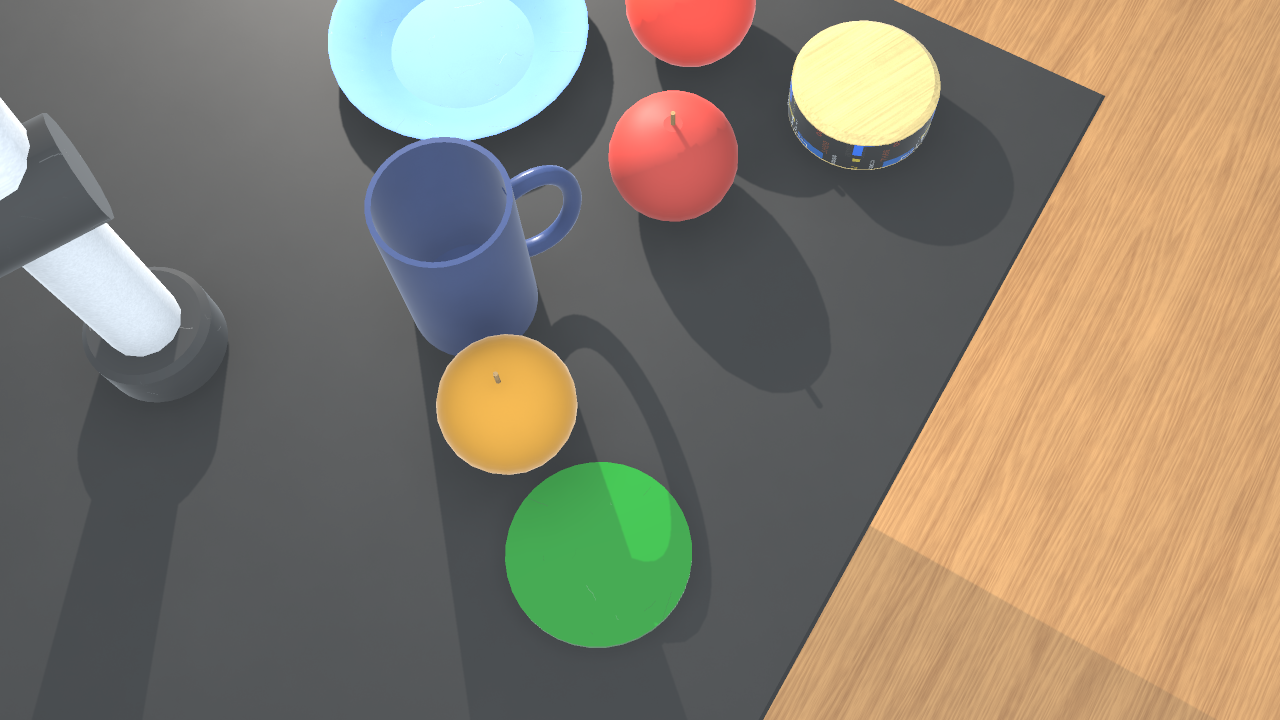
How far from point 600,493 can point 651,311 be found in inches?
4.32

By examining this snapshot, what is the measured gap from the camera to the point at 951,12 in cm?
153.7

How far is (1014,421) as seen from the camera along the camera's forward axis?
1.334 meters

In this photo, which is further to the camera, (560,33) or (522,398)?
(560,33)

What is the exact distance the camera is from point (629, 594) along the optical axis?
621mm

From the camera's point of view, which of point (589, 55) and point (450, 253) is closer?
point (450, 253)

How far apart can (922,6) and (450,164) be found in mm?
1086

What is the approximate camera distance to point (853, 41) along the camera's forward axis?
0.706m

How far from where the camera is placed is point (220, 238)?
71.0cm

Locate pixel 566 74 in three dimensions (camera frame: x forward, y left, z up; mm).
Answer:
(720, 43, 169)

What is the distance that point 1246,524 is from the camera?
1.284 m

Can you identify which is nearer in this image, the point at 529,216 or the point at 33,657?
the point at 33,657

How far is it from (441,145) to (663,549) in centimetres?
23.3

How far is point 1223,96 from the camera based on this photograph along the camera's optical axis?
147.9 centimetres

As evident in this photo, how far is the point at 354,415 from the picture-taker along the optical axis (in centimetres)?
66.6

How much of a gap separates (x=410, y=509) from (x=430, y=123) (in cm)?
23.0

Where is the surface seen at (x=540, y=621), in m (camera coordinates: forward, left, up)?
(0.618, 0.050, -0.132)
